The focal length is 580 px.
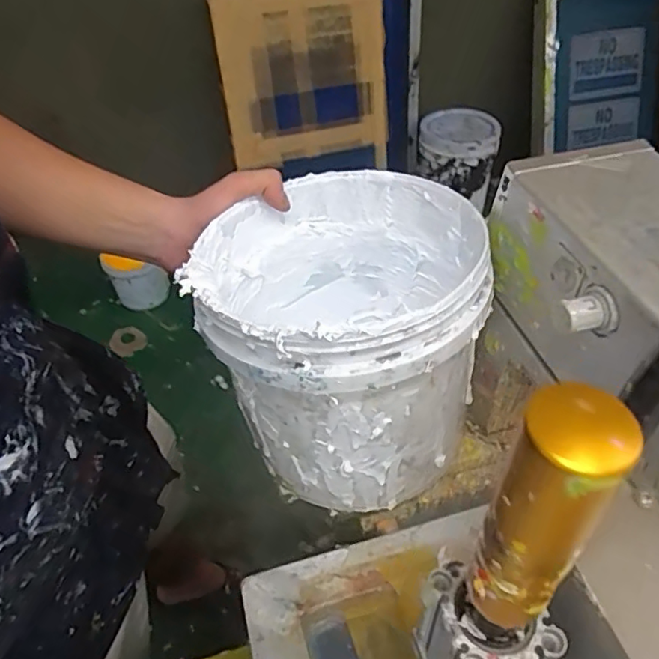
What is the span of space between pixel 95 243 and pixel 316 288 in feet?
0.666

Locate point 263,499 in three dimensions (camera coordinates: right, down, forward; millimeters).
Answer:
(-188, 485, 1661)

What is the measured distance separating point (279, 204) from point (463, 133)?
1.961 m

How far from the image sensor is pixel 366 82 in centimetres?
209.9

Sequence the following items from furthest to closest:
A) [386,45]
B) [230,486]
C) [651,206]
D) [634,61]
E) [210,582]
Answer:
1. [634,61]
2. [386,45]
3. [230,486]
4. [210,582]
5. [651,206]

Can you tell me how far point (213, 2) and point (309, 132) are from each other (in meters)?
0.519

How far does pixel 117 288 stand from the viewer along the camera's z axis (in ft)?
6.694

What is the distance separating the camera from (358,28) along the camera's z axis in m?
2.002

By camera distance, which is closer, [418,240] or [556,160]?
[556,160]

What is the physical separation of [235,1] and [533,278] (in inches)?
74.94

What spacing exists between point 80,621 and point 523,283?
0.497m

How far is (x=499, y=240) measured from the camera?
0.420 m

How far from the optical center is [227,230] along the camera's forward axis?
0.473 m

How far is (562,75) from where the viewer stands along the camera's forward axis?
2.442 m

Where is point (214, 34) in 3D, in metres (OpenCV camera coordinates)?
(-0.386, -0.992, 1.951)

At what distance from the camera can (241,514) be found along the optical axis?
1609mm

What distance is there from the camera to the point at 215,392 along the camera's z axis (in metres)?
1.839

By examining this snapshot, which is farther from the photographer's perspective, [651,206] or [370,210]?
[370,210]

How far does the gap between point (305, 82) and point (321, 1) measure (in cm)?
26.4

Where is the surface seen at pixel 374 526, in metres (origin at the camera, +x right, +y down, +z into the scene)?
(0.039, 0.170, 0.503)

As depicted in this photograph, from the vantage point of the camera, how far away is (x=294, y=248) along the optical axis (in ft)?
1.735

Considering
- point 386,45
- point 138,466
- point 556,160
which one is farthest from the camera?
point 386,45

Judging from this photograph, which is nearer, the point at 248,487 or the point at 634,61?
the point at 248,487
